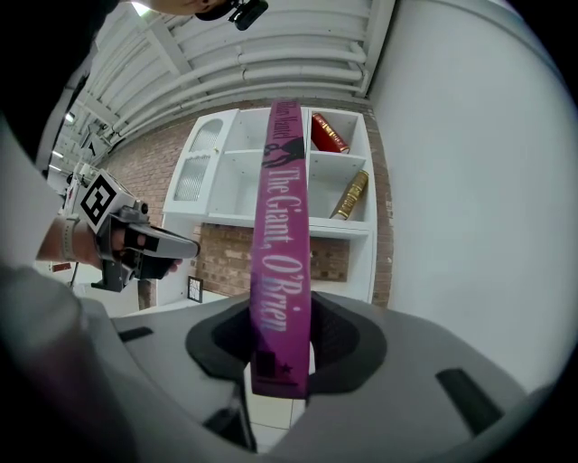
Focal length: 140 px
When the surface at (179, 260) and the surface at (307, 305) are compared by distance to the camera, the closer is the surface at (307, 305).
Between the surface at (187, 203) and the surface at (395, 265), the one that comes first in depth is the surface at (187, 203).
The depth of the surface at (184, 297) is 27.4 in.
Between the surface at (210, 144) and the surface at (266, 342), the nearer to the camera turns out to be the surface at (266, 342).
